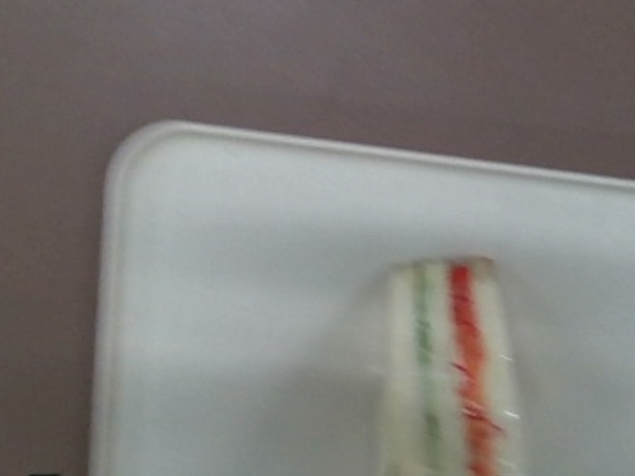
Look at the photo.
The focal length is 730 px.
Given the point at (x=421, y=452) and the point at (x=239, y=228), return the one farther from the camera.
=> the point at (x=239, y=228)
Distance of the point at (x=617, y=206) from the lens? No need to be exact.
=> around 34cm
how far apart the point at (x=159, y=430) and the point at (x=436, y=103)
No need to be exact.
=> around 21cm
